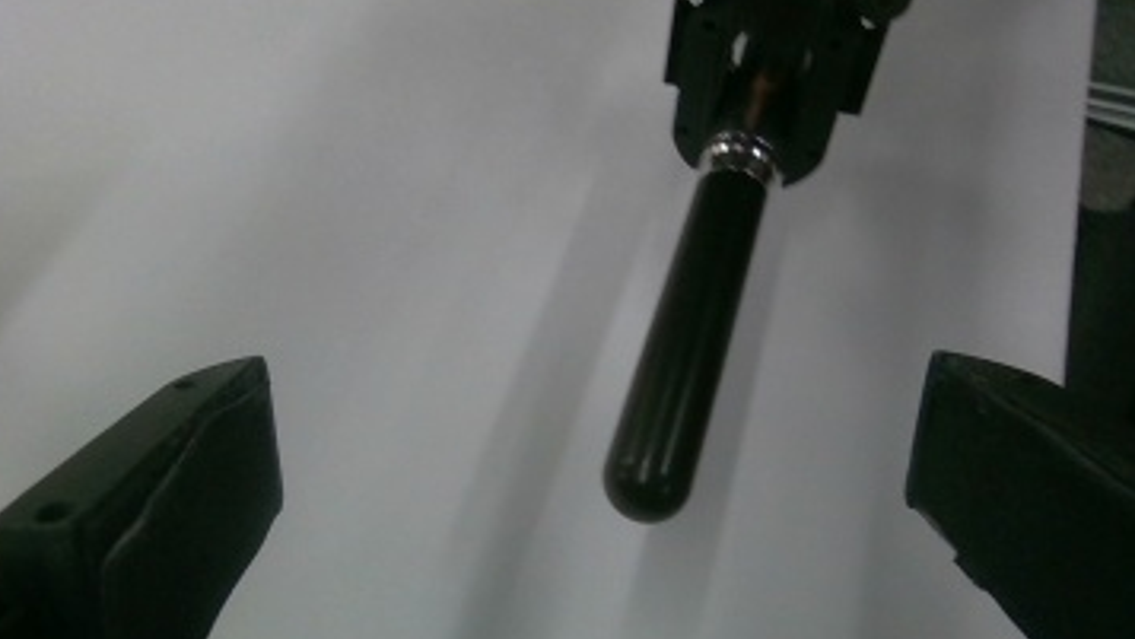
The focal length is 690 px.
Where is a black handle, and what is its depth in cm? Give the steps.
Location: (666, 411)
Endpoints: (650, 335), (724, 356)
Size in pixels = sqrt((724 - 650)^2 + (356 - 335)^2) = 77 px
Real size: about 1.5 cm
Depth = focal length * real size / size in pixels = 690 * 1.5 / 77 = 13.4 cm
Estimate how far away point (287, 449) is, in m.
0.19
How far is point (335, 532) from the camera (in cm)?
17.6
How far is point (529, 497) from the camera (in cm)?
17.9
